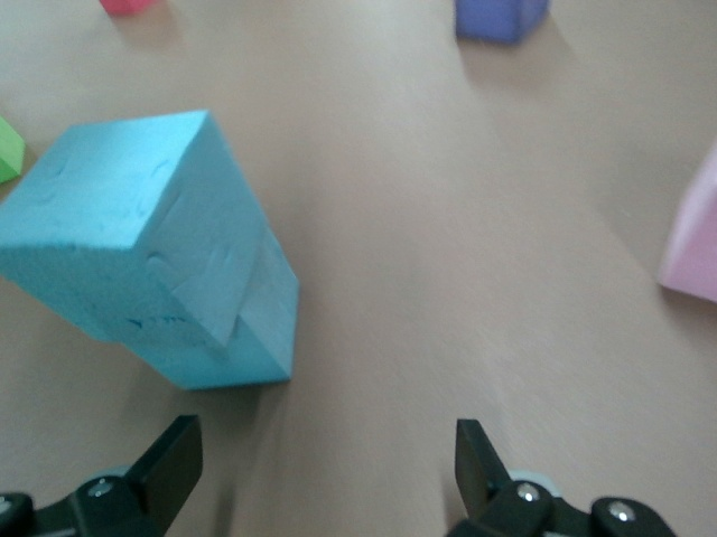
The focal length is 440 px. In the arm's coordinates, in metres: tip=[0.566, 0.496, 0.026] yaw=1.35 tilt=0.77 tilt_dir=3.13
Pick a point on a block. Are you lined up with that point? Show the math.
Block: at (136, 229)
Where the gripper would land, going straight down: (353, 450)
Offset right in the picture ≈ -0.034 m
Offset up in the picture ≈ 0.031 m
Picture right, in the arm's axes = (cos(yaw), sin(yaw)) = (cos(1.35), sin(1.35)) = (0.219, 0.976)
Picture up, in the arm's axes = (-sin(yaw), cos(yaw)) = (-0.976, 0.219)
Move = offset right · picture right + offset up · picture up = -0.034 · (0.219, 0.976) + 0.031 · (-0.976, 0.219) = (-0.038, -0.026) m
New position = tip + move = (0.566, 0.496) + (-0.038, -0.026) = (0.528, 0.470) m
Length of the move = √((-0.038)² + (-0.026)²) = 0.046 m
Lined up (within 0.02 m)? 0.046 ≥ 0.02, so no
